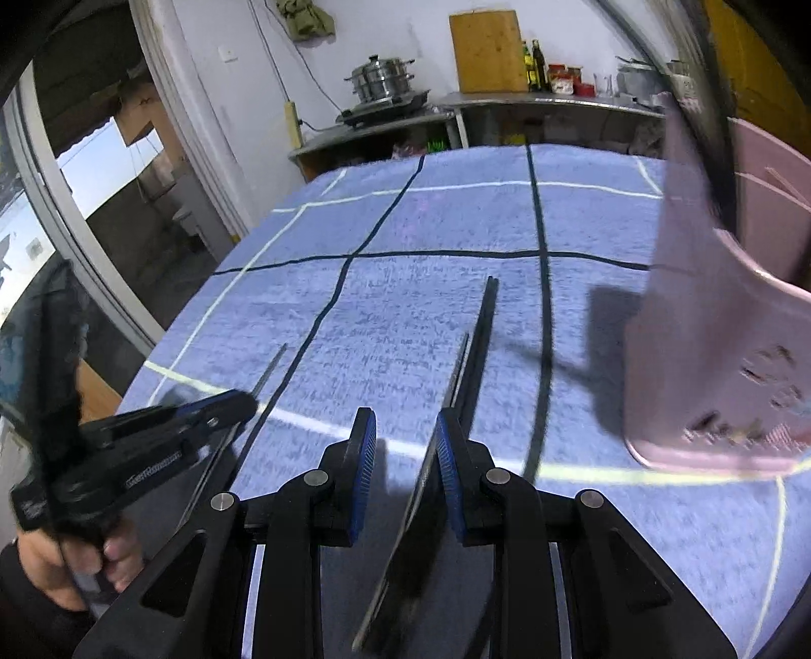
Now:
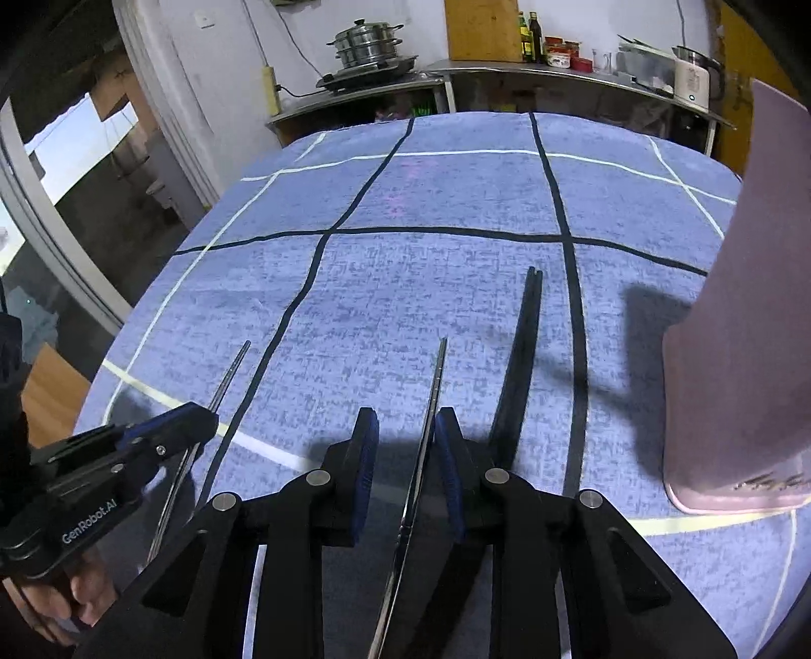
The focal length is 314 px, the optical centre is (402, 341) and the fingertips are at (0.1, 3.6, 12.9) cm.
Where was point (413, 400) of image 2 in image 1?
[414, 377]
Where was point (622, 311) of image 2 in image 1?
[587, 307]
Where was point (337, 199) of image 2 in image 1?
[358, 229]
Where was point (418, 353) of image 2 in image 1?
[420, 344]
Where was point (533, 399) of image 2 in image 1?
[507, 373]
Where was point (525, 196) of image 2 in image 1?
[513, 221]
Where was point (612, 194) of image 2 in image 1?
[592, 213]
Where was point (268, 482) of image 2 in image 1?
[298, 443]
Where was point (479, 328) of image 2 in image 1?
[467, 324]
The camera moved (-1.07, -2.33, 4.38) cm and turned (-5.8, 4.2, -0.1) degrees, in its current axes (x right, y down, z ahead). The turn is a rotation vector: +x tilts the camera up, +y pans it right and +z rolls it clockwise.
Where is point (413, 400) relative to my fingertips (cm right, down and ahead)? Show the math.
Same point in image 1: (414, 377)
Lens distortion: small
Corrected for the turn = (414, 377) rotated by (5.8, -4.2, 0.1) degrees = (391, 345)
Shift in y = 345 - 400 = -55 px
Pixels from centre = 345 - 341 = 4 px
Depth = (focal length * move down - pixels from centre * move ahead) / shift = (314 * (-2.33) - 4 * 4.38) / (-55) = (-731.62 - 17.52) / (-55) = -749.14 / (-55) = 13.6 cm
Right of the camera = (x - centre x) * depth / focal length = (413 - 402) * 13.6 / 314 = 0.5 cm
Down from the camera = (y - centre y) * depth / focal length = (400 - 341) * 13.6 / 314 = 2.6 cm
Offset = (right, down, depth) - fingertips = (0.5, 2.6, 13.6) - (0.1, 3.6, 12.9) = (0.4, -1.0, 0.7) cm
Is that point where the fingertips would close? maybe
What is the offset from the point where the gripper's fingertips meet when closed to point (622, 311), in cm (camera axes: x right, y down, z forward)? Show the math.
Same point in image 1: (587, 307)
Lens distortion: too large to triangulate
Estimated depth ~ 13.3 cm
Right of the camera ~ 11.5 cm
Down from the camera ~ -1.6 cm
Offset = (right, down, depth) - fingertips = (11.5, -1.6, 13.3) - (0.1, 3.6, 12.9) = (11.4, -5.2, 0.4) cm
Is that point where the fingertips would close? no
